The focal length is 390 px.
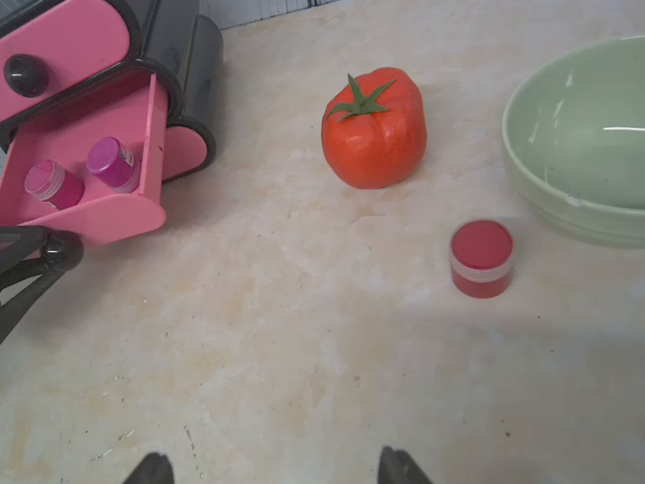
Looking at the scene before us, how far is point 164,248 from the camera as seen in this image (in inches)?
13.73

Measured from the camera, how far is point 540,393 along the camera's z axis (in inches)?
8.36

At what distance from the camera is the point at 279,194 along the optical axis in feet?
1.11

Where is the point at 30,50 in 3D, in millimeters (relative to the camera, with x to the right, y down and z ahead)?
(-226, -138, 271)

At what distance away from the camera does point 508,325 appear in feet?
0.76

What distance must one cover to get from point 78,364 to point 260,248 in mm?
182

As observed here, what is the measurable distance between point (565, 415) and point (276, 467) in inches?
6.03

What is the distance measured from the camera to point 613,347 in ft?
0.70

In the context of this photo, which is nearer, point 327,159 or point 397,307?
point 397,307

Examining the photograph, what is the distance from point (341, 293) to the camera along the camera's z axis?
0.27 m

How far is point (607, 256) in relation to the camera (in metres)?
0.24

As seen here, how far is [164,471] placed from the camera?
83 millimetres

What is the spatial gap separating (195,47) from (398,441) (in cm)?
36.6

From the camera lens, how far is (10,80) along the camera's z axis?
0.27m

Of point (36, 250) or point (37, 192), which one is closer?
point (36, 250)

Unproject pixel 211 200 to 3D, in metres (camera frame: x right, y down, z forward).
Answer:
(-0.108, -0.036, 0.360)

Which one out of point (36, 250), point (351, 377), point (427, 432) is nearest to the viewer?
point (427, 432)

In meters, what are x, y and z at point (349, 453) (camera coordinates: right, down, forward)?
(0.013, 0.110, 0.221)

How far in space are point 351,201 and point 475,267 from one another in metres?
0.12

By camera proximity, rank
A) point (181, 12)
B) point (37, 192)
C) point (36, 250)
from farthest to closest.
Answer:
point (181, 12) → point (37, 192) → point (36, 250)

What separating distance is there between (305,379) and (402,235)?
113 mm

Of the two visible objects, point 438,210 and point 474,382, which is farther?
point 438,210

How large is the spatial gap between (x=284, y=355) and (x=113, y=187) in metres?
0.19
